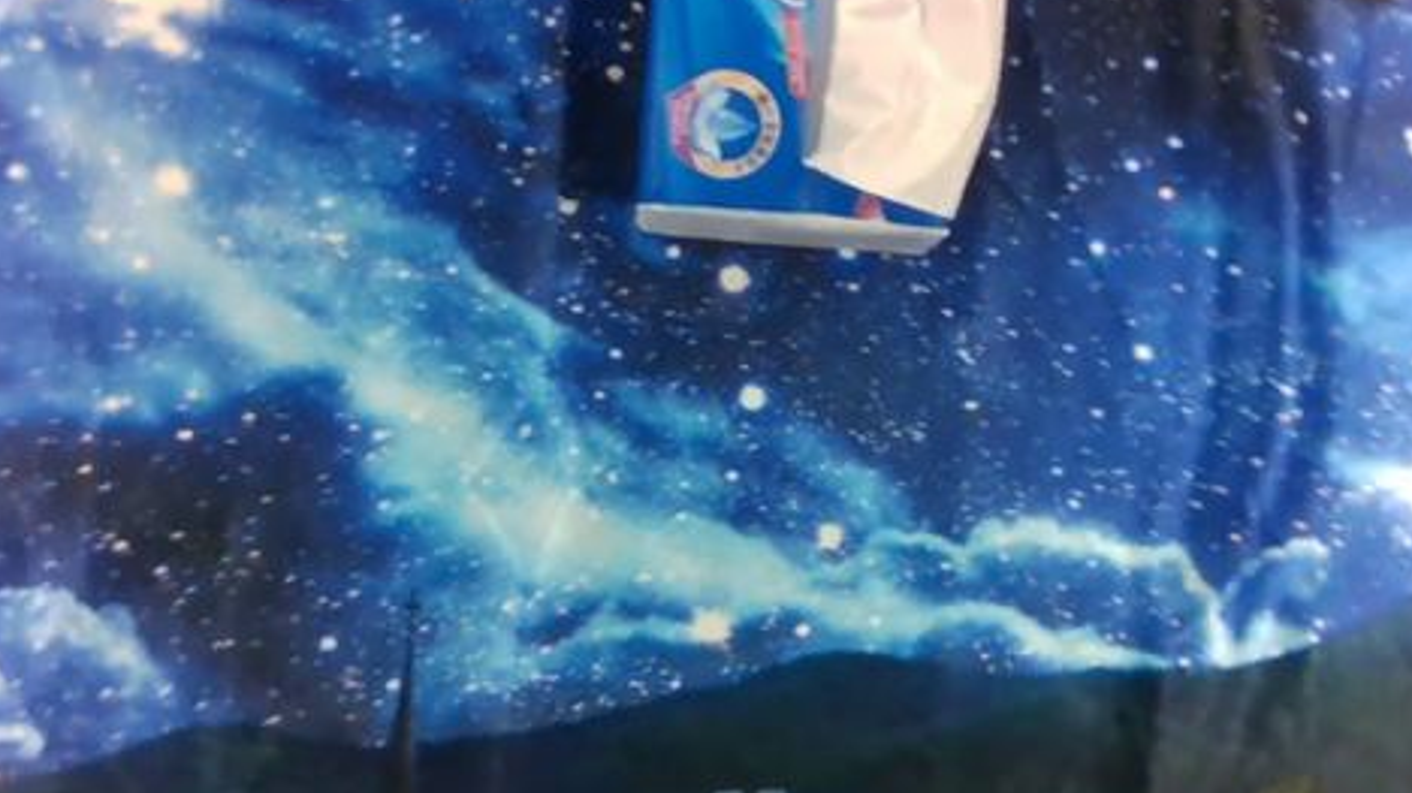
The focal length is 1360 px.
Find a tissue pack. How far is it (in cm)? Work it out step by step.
Position in the image: (819, 91)
Endpoints: (651, 59), (994, 83)
Size in pixels = √((994 - 651)² + (83 - 59)²) = 344 px
Real size ≈ 9.9 cm
Depth = focal length · real size / size in pixels = 1360 · 9.9 / 344 = 39.1 cm
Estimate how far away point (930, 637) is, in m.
0.450
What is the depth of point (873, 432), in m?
0.445
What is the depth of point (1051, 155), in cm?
44.7
